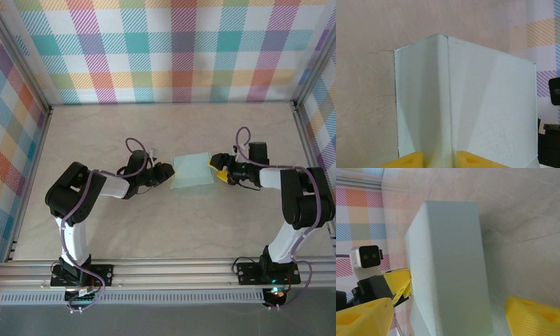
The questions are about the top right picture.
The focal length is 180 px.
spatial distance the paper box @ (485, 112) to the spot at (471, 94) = 2.0 centimeters.
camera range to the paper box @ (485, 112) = 11.6 centimeters.
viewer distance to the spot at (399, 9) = 11.9 centimeters.
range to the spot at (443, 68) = 8.8 centimeters.
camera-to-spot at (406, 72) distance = 10.3 centimeters.
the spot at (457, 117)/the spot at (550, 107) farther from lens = The spot at (550, 107).
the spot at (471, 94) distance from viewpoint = 10.5 centimeters.
